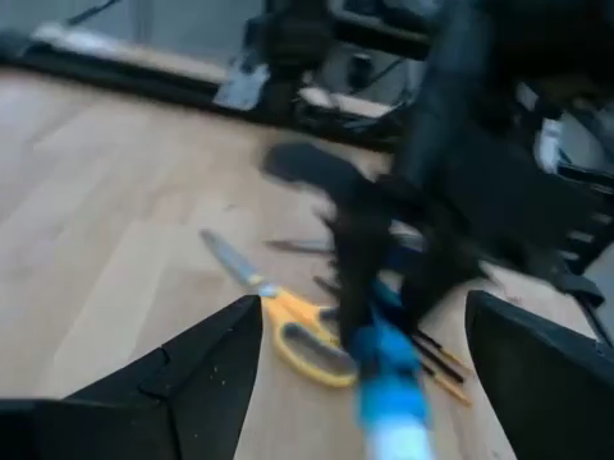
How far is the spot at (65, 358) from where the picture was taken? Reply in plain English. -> Roughly 0.279 metres.
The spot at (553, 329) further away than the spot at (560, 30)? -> nope
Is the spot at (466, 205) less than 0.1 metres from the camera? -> nope
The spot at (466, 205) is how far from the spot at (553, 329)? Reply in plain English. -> Just about 0.114 metres.
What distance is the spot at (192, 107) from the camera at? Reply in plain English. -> 0.569 metres or so.
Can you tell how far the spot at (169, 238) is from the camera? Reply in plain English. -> Depth: 0.382 metres.
